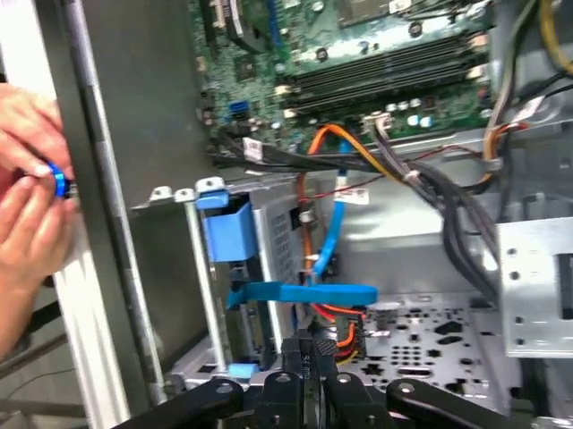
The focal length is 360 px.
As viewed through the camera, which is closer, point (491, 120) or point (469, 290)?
point (491, 120)

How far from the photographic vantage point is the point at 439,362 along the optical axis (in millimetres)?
232

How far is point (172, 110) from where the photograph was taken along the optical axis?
29.4 centimetres

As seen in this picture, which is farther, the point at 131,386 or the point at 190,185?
the point at 190,185

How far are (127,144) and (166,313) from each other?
12.3 cm

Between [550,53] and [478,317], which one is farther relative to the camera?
[478,317]

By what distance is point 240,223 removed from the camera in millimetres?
198

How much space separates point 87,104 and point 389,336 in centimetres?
26.2

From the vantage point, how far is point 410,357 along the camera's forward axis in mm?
244

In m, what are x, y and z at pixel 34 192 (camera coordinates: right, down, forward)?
(-0.272, -0.028, 0.383)

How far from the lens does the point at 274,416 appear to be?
0.09 m

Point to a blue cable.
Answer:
[337,229]

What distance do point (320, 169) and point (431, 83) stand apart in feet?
0.35

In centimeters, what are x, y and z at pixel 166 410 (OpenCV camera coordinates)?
(-3.3, 5.4, 9.8)

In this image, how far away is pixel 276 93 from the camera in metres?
0.31

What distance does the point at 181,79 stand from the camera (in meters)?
0.31

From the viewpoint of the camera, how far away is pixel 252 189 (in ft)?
0.69

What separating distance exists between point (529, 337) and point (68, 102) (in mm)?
264
